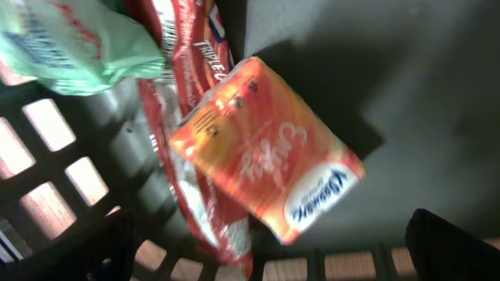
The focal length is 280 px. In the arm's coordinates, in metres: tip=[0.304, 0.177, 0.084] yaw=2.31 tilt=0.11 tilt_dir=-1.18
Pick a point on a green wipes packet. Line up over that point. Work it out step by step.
Green wipes packet: at (64, 42)
Spot straight below the gripper: (273, 185)
Error right in the image ≈ -0.075 m
Error up in the image ≈ 0.056 m
Image right, in the arm's axes = (cos(yaw), sin(yaw)) = (cos(2.31), sin(2.31)) = (-0.674, 0.739)
Image up, in the arm's axes = (-sin(yaw), cos(yaw)) = (-0.739, -0.674)
Move = error right · image right + error up · image up = -0.075 · (-0.674, 0.739) + 0.056 · (-0.739, -0.674) = (0.009, -0.093) m
Goal = tip + move = (0.304, 0.177) + (0.009, -0.093) = (0.313, 0.084) m
Distance to move = √(0.009² + (-0.093)²) = 0.093 m
Already lined up (within 0.02 m)? 0.093 ≥ 0.02, so no
